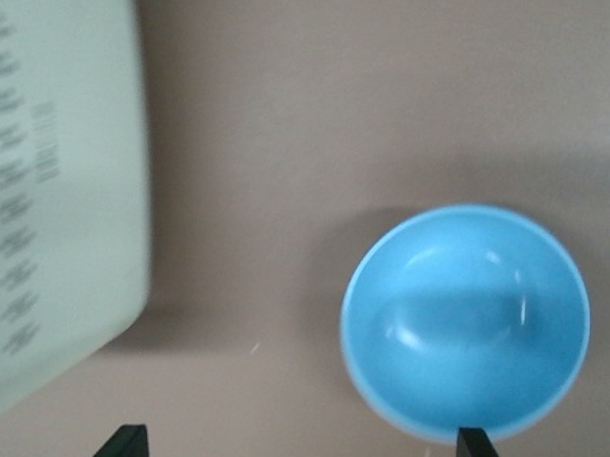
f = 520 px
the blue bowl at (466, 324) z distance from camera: 31.6 cm
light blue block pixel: No light blue block in view
